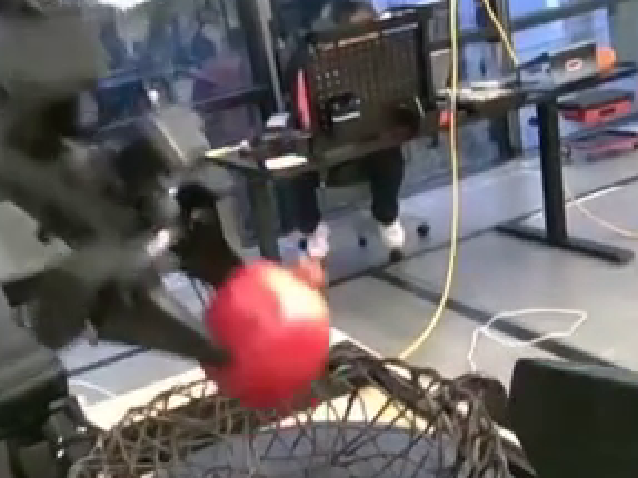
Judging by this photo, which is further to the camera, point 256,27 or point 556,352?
point 256,27

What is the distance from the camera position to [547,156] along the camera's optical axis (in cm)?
339.1

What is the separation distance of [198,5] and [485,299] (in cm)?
201.6

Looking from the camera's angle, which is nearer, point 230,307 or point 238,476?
point 230,307

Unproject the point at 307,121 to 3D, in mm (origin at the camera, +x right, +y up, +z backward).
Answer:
(-51, 408, -2556)

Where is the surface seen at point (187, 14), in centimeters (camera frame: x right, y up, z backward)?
(-67.9, 114.8, -366.1)

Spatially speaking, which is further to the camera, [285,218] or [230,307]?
[285,218]

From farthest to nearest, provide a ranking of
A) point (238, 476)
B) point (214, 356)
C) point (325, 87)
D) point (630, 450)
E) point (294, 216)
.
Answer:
1. point (294, 216)
2. point (325, 87)
3. point (238, 476)
4. point (214, 356)
5. point (630, 450)

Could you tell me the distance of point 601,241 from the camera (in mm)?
3441

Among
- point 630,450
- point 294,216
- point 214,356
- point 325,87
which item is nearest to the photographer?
point 630,450

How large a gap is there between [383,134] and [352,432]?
1969 mm

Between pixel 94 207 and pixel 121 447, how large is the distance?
0.348 meters

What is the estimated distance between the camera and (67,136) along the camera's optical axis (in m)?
0.432

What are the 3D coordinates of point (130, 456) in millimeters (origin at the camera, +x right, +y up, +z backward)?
(-184, -213, -676)

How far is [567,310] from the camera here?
2847 mm

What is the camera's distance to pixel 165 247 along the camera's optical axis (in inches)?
16.01

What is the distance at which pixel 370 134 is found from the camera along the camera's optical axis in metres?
2.565

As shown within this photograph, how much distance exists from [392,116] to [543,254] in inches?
47.62

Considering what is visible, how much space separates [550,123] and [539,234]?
1.934 ft

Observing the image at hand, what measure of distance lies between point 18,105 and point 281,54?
368.6cm

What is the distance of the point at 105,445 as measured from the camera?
2.190ft

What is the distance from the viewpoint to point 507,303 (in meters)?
2.987

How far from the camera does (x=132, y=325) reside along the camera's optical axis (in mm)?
401
